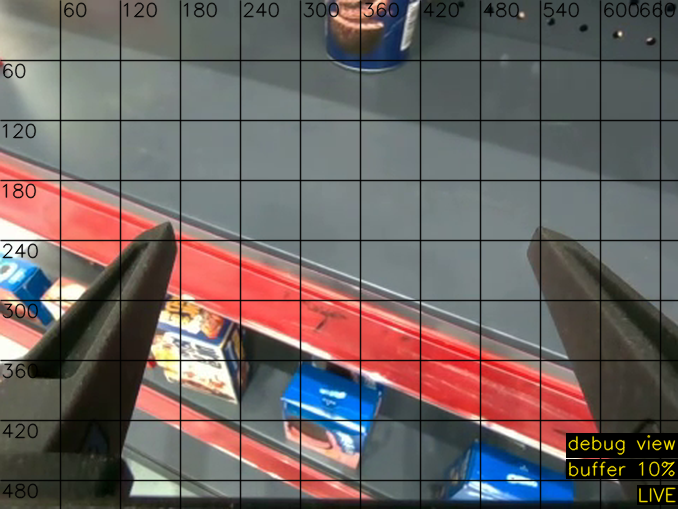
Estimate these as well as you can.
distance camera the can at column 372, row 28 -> The camera is 35 cm from the can at column 372, row 28.
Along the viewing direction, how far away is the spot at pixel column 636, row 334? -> About 9 cm.
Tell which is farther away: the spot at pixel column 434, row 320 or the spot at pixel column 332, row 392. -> The spot at pixel column 332, row 392 is further.
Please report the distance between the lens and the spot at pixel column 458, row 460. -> 49 cm or so.
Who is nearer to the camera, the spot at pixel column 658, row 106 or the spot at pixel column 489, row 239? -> Closer: the spot at pixel column 489, row 239
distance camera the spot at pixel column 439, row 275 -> 26 cm.
